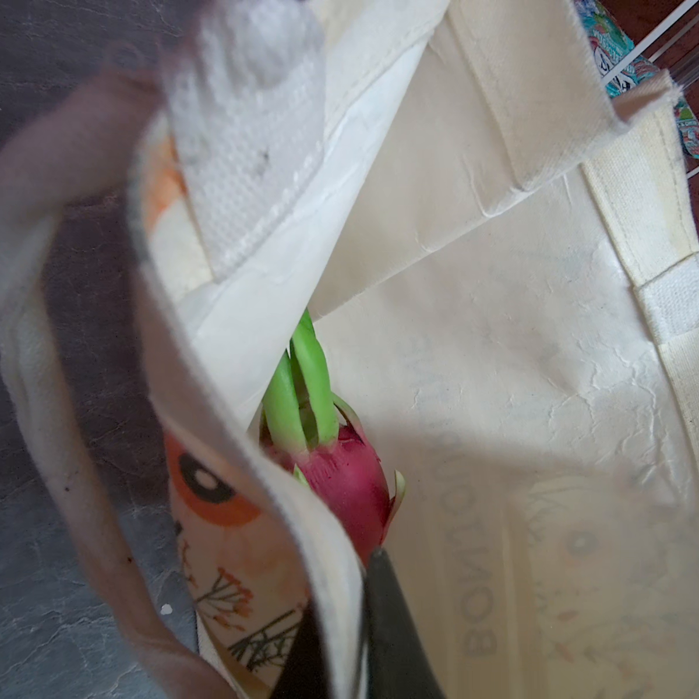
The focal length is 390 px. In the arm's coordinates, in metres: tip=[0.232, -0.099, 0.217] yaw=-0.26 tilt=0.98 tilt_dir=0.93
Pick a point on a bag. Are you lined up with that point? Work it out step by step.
Bag: at (525, 285)
Where the gripper would land if lowered straight down: (198, 549)
Offset right in the picture ≈ 0.135 m
Offset up in the picture ≈ 0.132 m
Picture right, in the arm's axes = (cos(yaw), sin(yaw)) = (cos(-0.26), sin(-0.26)) = (0.966, -0.257)
Picture up, in the arm's axes = (-sin(yaw), cos(yaw)) = (0.257, 0.966)
Move = offset right × picture right + offset up × picture up = 0.135 × (0.966, -0.257) + 0.132 × (0.257, 0.966) = (0.164, 0.093) m
New position = tip + move = (0.232, -0.099) + (0.164, 0.093) = (0.396, -0.006) m
Distance to move = √(0.164² + 0.093²) = 0.189 m
Lined up (within 0.02 m)? 0.189 ≥ 0.02, so no
